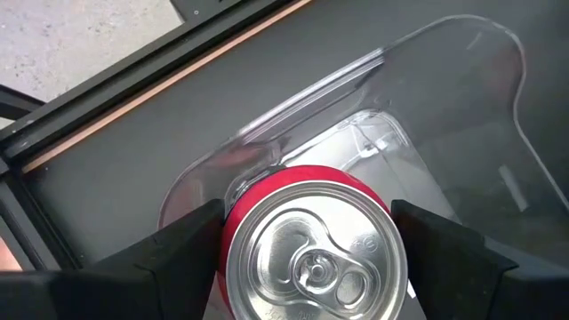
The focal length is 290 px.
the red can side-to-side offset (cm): 0.3 left
